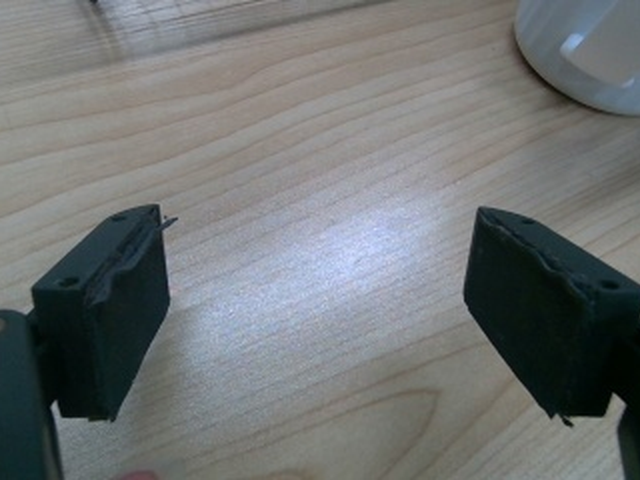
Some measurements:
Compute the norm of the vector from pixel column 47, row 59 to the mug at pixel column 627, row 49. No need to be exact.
approx. 8in
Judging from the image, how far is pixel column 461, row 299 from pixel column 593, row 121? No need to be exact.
approx. 4in
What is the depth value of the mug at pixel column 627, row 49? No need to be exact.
approx. 5in
